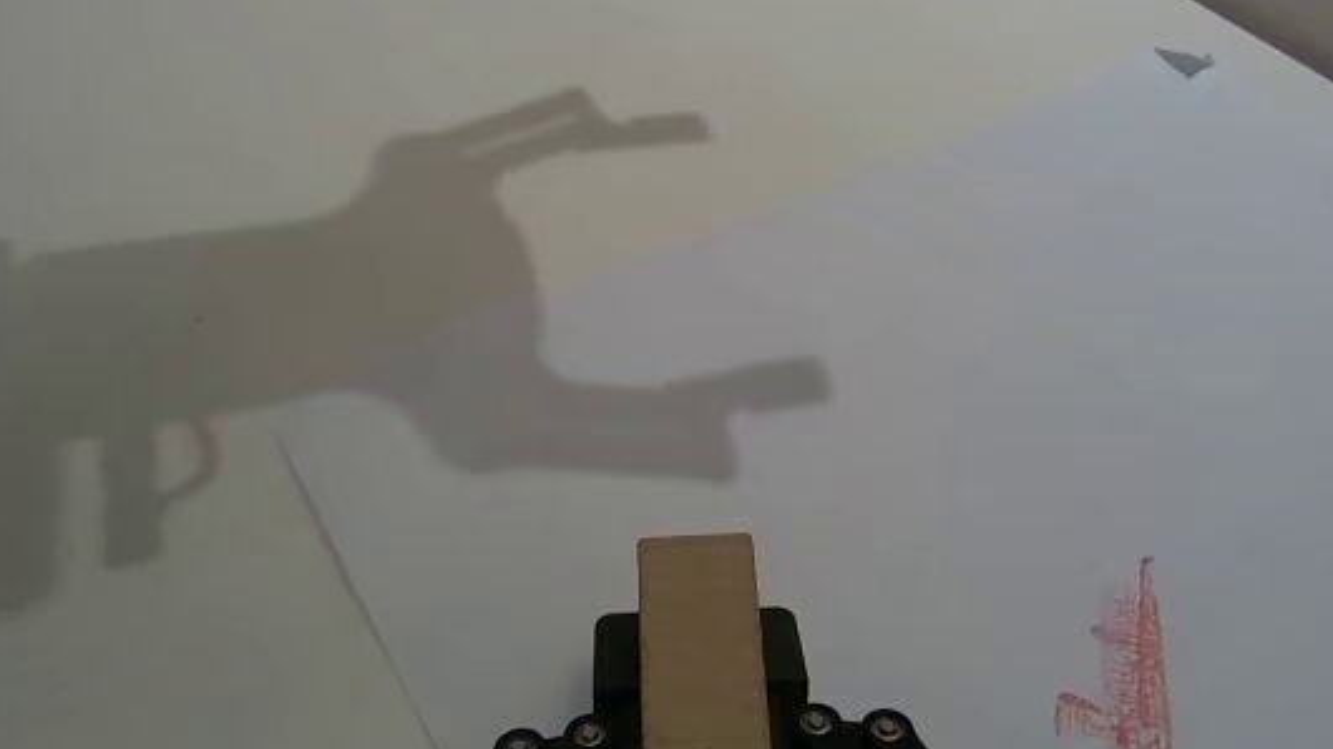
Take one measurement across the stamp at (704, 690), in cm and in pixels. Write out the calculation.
Real span ≈ 1.7 cm
Edge pixels: (642, 693), (765, 689)
Span in the image = √((765 - 642)² + (693 - 689)²) = 123 px
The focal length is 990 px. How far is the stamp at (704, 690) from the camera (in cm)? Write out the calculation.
Depth = focal length · real span / span in the image = 990 · 1.7 / 123 = 13.7 cm
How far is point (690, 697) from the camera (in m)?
0.14
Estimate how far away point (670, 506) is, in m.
0.20
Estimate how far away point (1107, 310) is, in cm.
22.4
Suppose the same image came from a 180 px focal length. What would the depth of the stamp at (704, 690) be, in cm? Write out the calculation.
Depth = focal length · real span / span in the image = 180 · 1.7 / 123 = 2.5 cm
